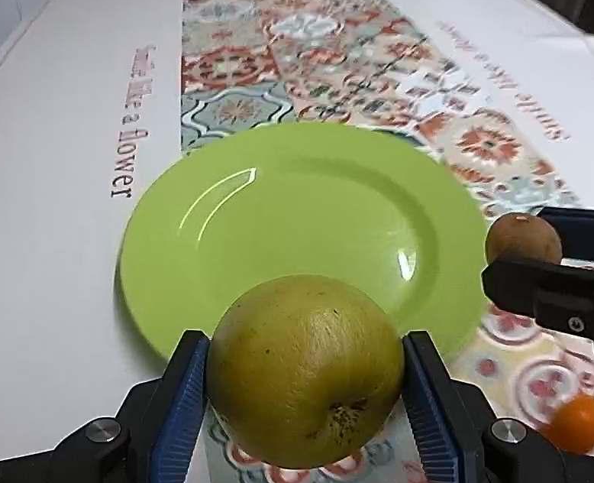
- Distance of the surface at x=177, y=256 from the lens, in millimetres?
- 269 millimetres
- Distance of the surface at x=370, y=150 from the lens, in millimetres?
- 325 millimetres
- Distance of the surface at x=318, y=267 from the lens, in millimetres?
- 272 millimetres
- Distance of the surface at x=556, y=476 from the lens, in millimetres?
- 63 millimetres
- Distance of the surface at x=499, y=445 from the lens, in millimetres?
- 73 millimetres
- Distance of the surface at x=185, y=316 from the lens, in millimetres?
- 240 millimetres
